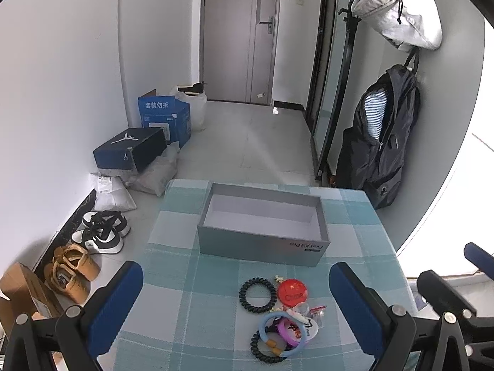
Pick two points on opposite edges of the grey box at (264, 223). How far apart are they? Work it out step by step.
Real size: about 11.5 cm
Opposite edges: (260, 261), (268, 189)
Size in the image = sqrt((268 - 260)^2 + (261 - 189)^2) = 72 px
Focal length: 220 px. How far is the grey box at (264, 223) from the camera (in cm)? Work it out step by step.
Depth = focal length * real size / size in the image = 220 * 11.5 / 72 = 35.1 cm
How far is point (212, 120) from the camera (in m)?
1.864
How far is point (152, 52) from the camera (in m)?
1.238
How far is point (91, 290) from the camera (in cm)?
63.8
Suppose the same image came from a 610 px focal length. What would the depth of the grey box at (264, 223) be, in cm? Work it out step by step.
Depth = focal length * real size / size in the image = 610 * 11.5 / 72 = 97.4 cm
